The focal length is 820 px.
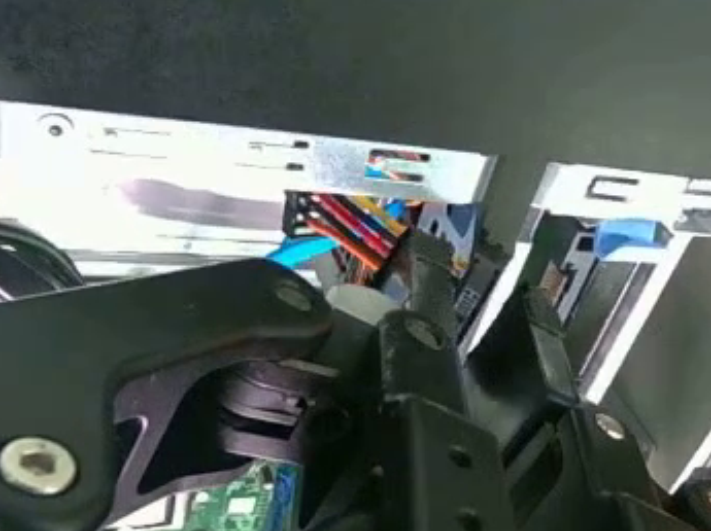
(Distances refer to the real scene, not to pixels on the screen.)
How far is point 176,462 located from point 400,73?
6.8cm

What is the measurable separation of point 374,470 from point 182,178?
6.4cm

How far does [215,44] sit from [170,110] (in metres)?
0.012

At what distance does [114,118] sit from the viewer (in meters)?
0.127

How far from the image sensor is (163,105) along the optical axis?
124 mm

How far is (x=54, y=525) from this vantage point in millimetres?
69

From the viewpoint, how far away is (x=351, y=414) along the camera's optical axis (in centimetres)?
11.7

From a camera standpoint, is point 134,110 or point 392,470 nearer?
point 392,470

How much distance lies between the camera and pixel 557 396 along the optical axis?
0.128 m

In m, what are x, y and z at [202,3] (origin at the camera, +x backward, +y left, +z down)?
(-0.117, 0.021, -0.036)

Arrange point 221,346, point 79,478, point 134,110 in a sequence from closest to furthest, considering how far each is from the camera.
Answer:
1. point 79,478
2. point 221,346
3. point 134,110

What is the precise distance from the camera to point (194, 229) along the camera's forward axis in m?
0.344

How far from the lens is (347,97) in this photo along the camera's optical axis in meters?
0.132

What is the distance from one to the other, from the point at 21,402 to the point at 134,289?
0.084 ft

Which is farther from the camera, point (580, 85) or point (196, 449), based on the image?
point (580, 85)

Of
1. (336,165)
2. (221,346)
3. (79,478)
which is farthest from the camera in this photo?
(336,165)

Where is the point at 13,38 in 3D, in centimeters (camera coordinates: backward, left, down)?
(-11.3, 4.5, -3.0)

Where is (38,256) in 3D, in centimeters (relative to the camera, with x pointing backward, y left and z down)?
(-25.2, 9.5, -0.2)

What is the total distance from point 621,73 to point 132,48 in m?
0.081

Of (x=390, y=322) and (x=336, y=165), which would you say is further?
(x=336, y=165)

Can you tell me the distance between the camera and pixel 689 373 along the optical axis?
27.3cm

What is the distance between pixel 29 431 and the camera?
0.076 meters
